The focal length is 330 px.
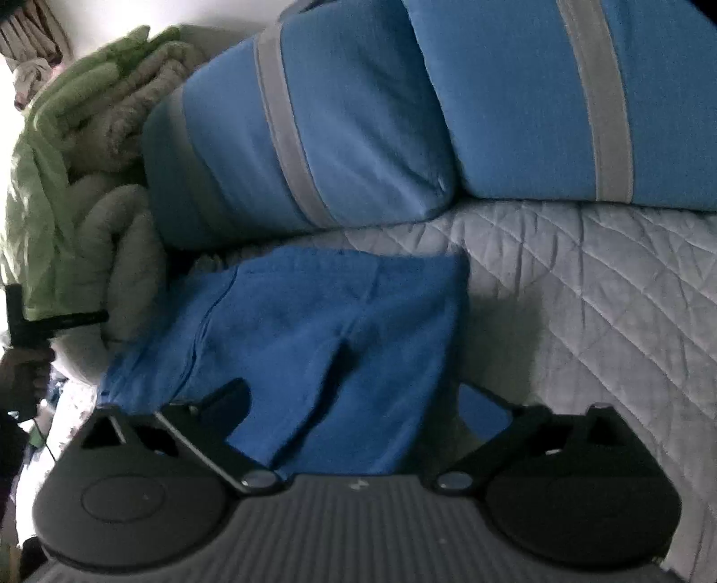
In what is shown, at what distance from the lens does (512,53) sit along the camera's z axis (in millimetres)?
220

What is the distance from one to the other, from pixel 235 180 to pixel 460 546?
1.621 ft

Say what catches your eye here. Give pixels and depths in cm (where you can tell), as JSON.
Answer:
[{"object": "blue garment", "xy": [314, 323]}, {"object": "heaped green quilt", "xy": [67, 156]}, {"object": "grey quilted bedspread", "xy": [582, 290], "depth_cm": 24.5}]

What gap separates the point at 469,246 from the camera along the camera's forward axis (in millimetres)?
331

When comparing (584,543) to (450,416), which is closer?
(584,543)

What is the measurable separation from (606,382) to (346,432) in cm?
19.6

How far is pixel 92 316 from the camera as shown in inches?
17.26

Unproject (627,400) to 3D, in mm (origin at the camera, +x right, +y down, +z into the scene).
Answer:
(193, 68, 175)

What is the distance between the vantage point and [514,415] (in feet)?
0.294

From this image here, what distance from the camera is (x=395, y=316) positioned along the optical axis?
0.256 metres

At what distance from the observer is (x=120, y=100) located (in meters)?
0.440

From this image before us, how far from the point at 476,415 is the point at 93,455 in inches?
4.79

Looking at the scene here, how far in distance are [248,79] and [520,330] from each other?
43.1cm

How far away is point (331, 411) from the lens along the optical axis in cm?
23.1

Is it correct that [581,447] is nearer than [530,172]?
Yes

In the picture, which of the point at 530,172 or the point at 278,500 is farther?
the point at 530,172

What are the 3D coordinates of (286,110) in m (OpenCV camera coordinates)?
(-0.090, -0.241, 0.351)

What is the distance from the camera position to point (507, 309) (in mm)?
271
